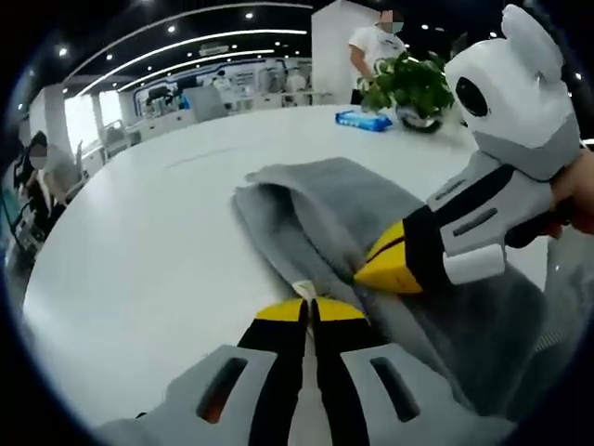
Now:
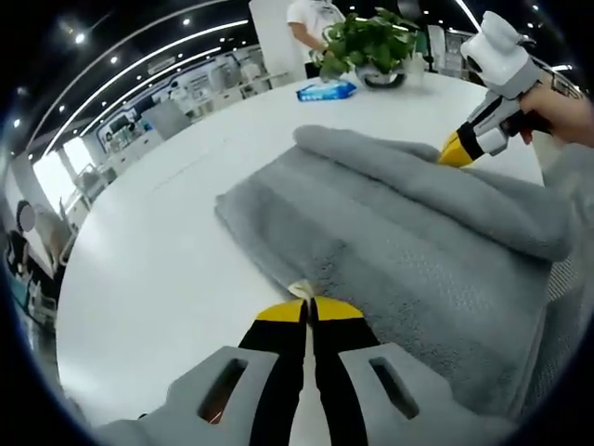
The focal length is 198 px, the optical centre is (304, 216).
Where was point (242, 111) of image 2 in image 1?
[278, 119]
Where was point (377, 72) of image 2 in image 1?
[415, 114]
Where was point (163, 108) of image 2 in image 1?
[204, 92]
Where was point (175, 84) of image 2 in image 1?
[222, 72]
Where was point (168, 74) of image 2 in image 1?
[217, 61]
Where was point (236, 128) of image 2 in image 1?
[269, 132]
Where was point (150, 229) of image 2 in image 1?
[162, 199]
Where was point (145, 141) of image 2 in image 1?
[178, 117]
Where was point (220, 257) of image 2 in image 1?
[224, 244]
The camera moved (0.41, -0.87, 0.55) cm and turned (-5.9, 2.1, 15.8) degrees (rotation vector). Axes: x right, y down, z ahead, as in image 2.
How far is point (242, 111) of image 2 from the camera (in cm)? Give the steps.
Match in image 1: (278, 119)
Lens distortion: too large to triangulate
Estimated depth ≈ 62.3 cm
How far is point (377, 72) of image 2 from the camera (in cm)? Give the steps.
Match in image 1: (415, 114)
Lens distortion: too large to triangulate
Estimated depth ≈ 45.1 cm
